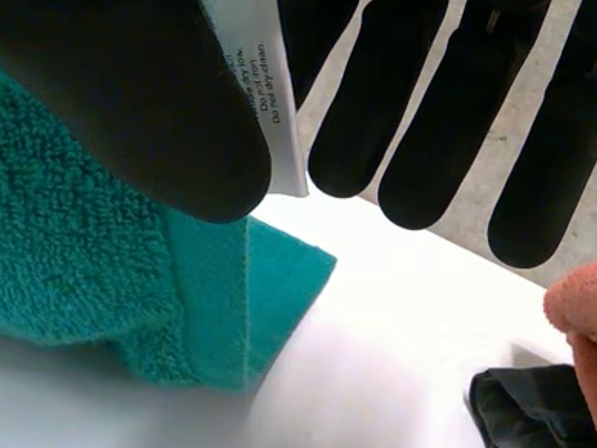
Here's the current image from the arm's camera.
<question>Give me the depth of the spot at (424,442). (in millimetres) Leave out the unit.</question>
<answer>269</answer>
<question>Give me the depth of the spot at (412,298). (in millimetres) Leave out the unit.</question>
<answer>411</answer>
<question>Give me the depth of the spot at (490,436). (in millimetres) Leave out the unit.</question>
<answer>285</answer>
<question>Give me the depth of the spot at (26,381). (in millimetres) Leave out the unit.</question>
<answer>209</answer>
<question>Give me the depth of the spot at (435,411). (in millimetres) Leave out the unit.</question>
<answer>293</answer>
